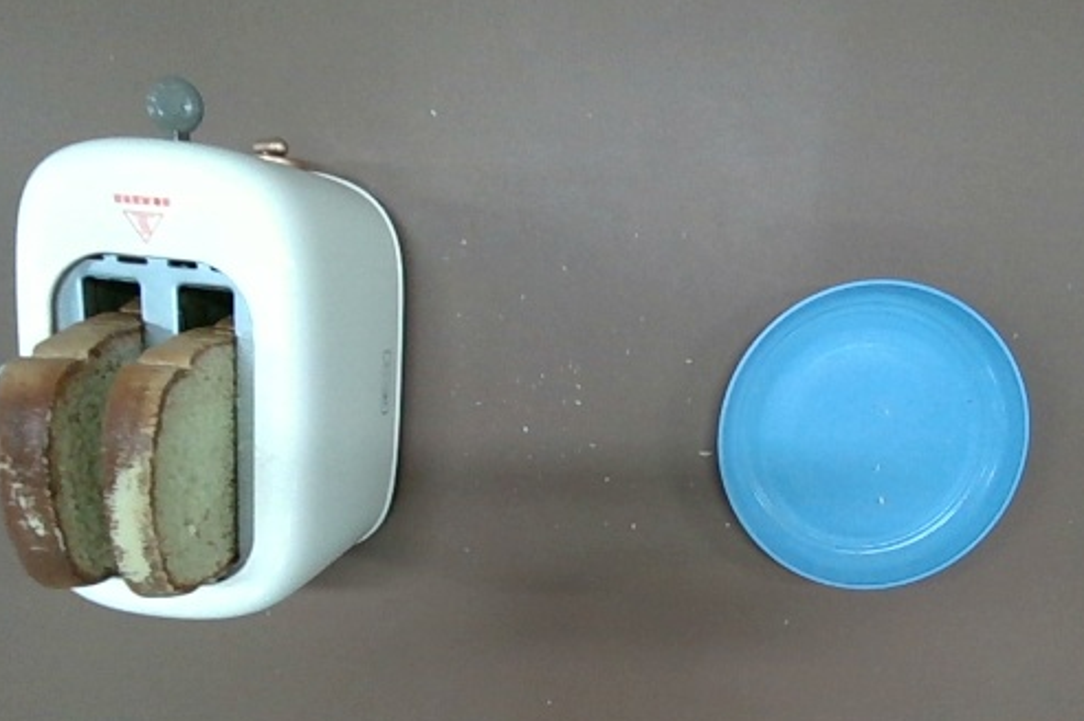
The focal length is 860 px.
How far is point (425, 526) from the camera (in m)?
0.566
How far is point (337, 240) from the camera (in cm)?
42.0
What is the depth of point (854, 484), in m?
0.560
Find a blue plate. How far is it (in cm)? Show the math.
Position in the image: (876, 414)
Opposite edges: (872, 280), (872, 588)
Size in the image = 588 - 280 = 308 px
Real size ≈ 19.8 cm
Distance = focal length · real size / size in the image = 860 · 19.8 / 308 = 55.3 cm
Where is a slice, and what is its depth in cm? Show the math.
Position in the image: (168, 431)
Opposite edges: (168, 342), (172, 595)
Size in the image = √((172 - 168)² + (595 - 342)²) = 253 px
Real size ≈ 10.4 cm
Distance = focal length · real size / size in the image = 860 · 10.4 / 253 = 35.4 cm
